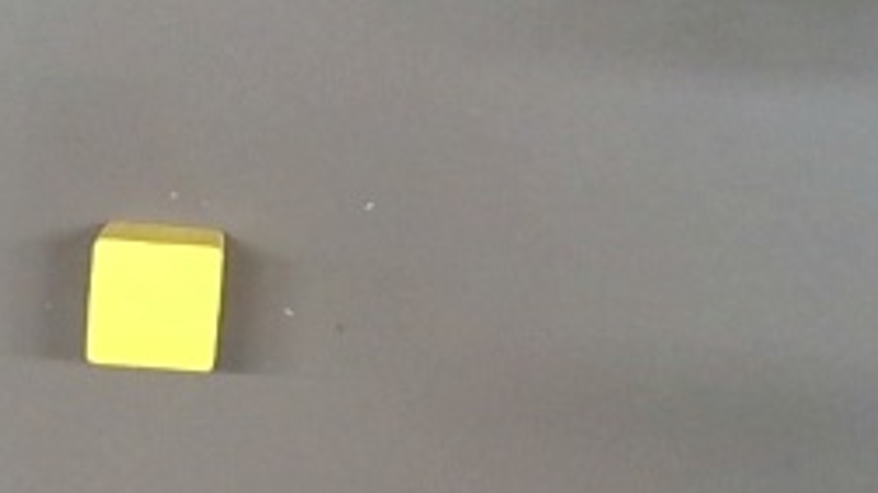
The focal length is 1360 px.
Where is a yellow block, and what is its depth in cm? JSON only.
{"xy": [155, 274], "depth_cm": 51.8}
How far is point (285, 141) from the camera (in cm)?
55.7
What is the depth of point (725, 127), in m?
0.556
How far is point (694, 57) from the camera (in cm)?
55.0
